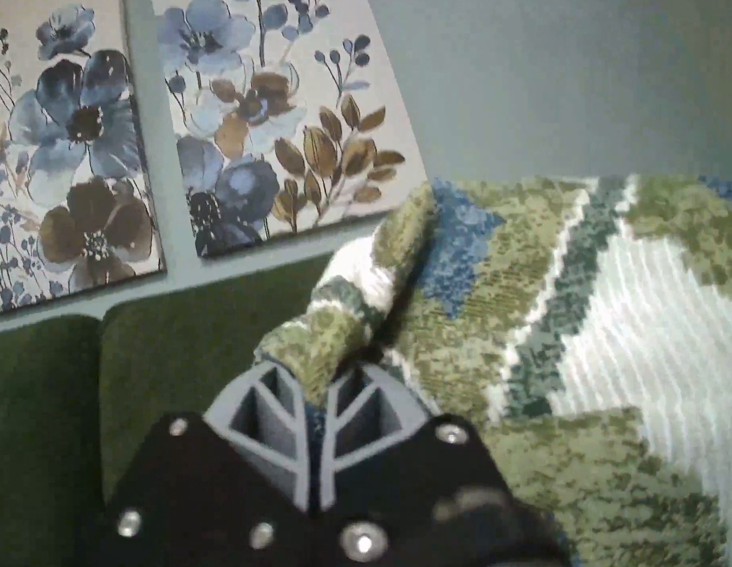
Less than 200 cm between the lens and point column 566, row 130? yes
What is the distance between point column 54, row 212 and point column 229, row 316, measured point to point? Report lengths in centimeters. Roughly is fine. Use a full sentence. Measured in 3D, the distance from point column 54, row 212 to point column 229, row 316 is 69 cm.
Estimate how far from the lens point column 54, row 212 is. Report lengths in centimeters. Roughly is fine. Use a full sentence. The camera sees point column 54, row 212 at a depth of 85 cm.
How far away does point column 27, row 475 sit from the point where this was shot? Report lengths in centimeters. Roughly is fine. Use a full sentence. From the lens, point column 27, row 475 is about 44 cm away.
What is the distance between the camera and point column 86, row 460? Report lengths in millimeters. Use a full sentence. From the viewpoint of this photo, point column 86, row 460 is 491 mm away.
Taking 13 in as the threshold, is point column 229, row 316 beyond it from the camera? yes
